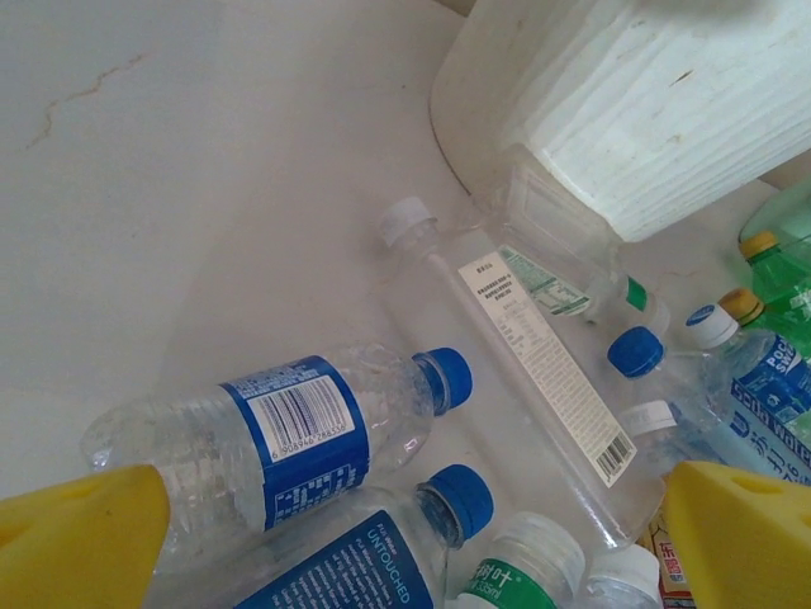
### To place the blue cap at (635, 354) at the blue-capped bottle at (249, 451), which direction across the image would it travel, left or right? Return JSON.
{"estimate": "left"}

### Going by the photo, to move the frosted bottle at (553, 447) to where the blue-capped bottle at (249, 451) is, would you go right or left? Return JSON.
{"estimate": "left"}

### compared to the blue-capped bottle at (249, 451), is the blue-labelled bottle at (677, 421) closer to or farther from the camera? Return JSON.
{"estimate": "farther"}

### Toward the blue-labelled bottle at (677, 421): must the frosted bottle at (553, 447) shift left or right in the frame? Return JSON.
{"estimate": "right"}

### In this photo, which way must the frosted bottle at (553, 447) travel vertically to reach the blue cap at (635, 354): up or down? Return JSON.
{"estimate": "up"}

